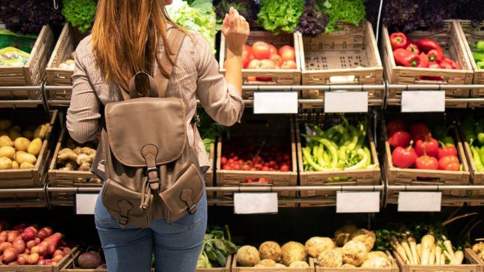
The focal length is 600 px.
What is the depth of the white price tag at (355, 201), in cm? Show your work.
Endpoints: (335, 202), (380, 202)
Physical span ≈ 24.0 cm
Span in pixels = 380 − 335 = 45 px
Distance = focal length × physical span ÷ span in pixels = 600 × 24.0 ÷ 45 = 320.0 cm
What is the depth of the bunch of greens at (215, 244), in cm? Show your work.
Endpoints: (217, 226), (217, 267)
Physical span ≈ 23.1 cm
Span in pixels = 267 − 226 = 41 px
Distance = focal length × physical span ÷ span in pixels = 600 × 23.1 ÷ 41 = 338.0 cm
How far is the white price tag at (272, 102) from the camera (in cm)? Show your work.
Endpoints: (252, 102), (298, 102)
Physical span ≈ 23.9 cm
Span in pixels = 298 − 252 = 46 px
Distance = focal length × physical span ÷ span in pixels = 600 × 23.9 ÷ 46 = 311.7 cm
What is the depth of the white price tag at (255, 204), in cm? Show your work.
Endpoints: (233, 203), (278, 203)
Physical span ≈ 24.1 cm
Span in pixels = 278 − 233 = 45 px
Distance = focal length × physical span ÷ span in pixels = 600 × 24.1 ÷ 45 = 321.3 cm
